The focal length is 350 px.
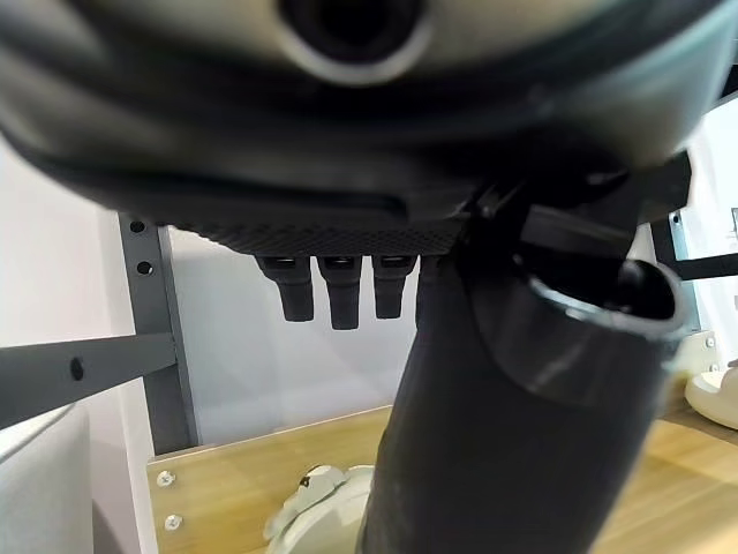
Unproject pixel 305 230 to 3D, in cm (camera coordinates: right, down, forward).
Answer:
(-1.7, -1.2, 7.2)

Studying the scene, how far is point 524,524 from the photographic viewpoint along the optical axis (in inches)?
2.54

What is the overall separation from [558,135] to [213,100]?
5.0 centimetres

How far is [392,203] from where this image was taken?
0.060 m

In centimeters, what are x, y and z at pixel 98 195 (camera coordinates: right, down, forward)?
(-5.0, -1.7, 6.0)

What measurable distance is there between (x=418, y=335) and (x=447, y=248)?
0.023 meters

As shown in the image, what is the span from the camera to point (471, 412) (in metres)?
0.063

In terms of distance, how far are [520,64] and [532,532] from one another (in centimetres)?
7.9

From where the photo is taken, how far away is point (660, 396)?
5.6 cm

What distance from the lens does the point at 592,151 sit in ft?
0.173

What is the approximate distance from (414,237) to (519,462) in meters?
0.048

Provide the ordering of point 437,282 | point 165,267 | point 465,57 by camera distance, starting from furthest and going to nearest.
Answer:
point 165,267 > point 437,282 > point 465,57

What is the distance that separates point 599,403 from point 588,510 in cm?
2.3

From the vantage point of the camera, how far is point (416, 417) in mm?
71

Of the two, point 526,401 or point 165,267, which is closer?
point 526,401

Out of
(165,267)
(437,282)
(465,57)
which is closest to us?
(465,57)

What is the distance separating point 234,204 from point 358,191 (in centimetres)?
2.2

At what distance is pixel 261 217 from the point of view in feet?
0.208

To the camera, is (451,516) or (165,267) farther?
(165,267)

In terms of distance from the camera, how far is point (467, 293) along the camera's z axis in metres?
0.060

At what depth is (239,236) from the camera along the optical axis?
0.075m

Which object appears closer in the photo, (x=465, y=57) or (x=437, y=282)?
(x=465, y=57)

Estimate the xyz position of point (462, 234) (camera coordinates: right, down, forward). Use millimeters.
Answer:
(14, -10, 64)
